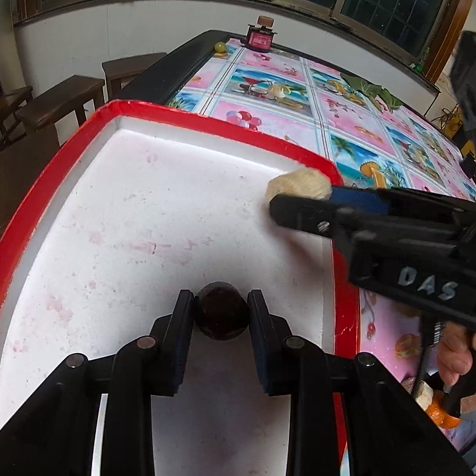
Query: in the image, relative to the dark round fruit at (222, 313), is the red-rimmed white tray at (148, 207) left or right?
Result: left
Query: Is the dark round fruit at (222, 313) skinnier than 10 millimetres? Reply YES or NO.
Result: NO
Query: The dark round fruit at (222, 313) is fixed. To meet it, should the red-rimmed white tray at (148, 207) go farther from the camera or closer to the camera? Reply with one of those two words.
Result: closer
